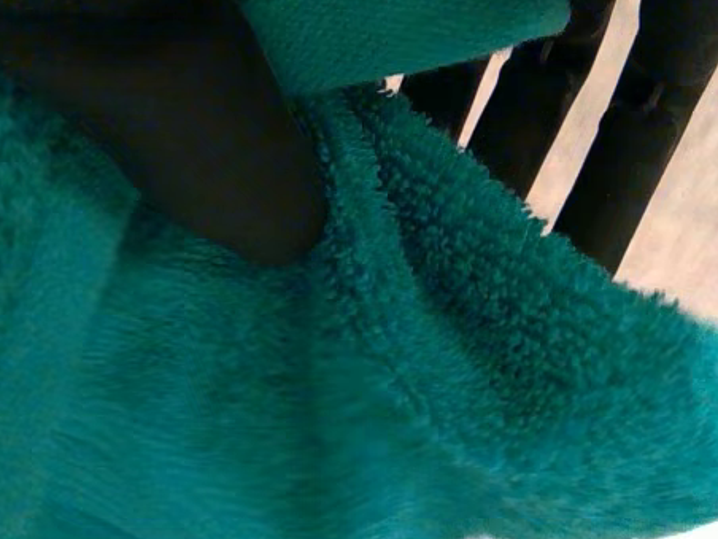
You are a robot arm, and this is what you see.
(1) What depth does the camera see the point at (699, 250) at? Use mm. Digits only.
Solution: 548
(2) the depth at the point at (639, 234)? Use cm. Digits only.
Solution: 57.7
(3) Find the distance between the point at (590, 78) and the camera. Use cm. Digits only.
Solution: 59.3
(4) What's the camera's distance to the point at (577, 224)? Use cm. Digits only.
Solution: 13.3
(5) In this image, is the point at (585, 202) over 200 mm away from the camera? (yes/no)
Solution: no
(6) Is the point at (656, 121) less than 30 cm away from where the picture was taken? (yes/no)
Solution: yes
